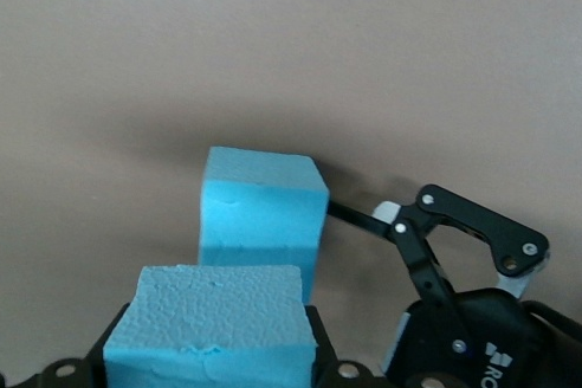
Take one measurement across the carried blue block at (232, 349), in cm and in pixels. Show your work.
Physical size ≈ 5.4 cm
Endpoints: (103, 349), (315, 349)
Size in pixels = 315 − 103 = 212 px
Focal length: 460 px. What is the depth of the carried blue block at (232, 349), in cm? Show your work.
Depth = focal length × physical size ÷ size in pixels = 460 × 5.4 ÷ 212 = 11.7 cm
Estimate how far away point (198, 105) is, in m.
0.262
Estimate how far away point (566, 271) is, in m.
0.299
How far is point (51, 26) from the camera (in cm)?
24.7
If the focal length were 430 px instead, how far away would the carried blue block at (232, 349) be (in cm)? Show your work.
Depth = focal length × physical size ÷ size in pixels = 430 × 5.4 ÷ 212 = 11.0 cm
